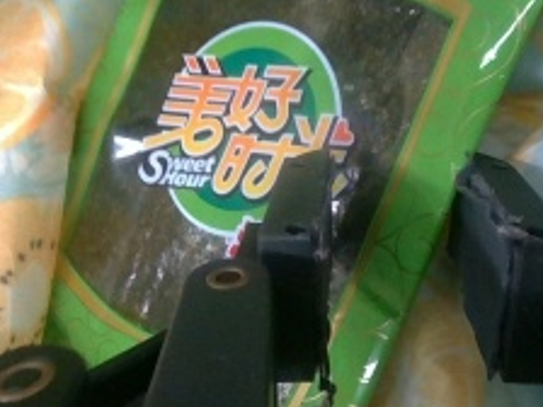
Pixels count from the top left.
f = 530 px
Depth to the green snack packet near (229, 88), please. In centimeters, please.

Relative to the camera, the green snack packet near (229, 88) sits at a depth of 12.7 cm.

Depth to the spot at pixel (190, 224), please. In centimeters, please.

Relative to the camera, the spot at pixel (190, 224) sits at a depth of 12.6 cm.

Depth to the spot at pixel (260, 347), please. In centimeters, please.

Relative to the camera, the spot at pixel (260, 347) sits at a depth of 5.8 cm.

